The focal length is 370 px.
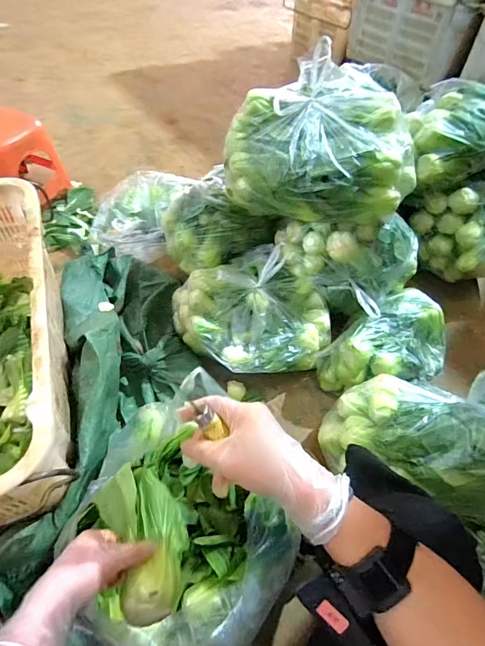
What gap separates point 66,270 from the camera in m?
1.033

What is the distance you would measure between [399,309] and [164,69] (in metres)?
2.151

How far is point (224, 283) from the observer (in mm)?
912

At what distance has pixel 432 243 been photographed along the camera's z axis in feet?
3.577

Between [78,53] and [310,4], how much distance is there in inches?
52.93

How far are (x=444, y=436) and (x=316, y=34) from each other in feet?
7.655

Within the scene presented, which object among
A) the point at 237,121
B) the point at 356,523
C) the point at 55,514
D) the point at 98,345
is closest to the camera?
the point at 356,523

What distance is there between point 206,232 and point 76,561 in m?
0.767

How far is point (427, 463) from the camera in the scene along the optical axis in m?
0.619

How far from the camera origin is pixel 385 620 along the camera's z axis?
0.943 ft

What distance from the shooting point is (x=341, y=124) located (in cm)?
75.3

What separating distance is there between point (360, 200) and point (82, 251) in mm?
838

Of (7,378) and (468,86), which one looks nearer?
(7,378)

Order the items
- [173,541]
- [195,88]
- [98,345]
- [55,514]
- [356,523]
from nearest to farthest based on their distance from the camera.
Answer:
[356,523], [173,541], [55,514], [98,345], [195,88]

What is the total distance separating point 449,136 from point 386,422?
2.334ft

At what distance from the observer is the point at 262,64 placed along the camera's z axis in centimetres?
234.1

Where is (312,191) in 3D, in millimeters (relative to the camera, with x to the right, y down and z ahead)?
(143, -269, 757)

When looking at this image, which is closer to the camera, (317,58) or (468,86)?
(317,58)

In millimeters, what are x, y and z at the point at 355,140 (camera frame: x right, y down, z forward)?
(225, -362, 738)

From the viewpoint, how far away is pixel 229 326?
2.854 ft

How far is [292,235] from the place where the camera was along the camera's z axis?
0.897 metres

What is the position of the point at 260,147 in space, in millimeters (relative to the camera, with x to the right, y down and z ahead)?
(39, -371, 784)
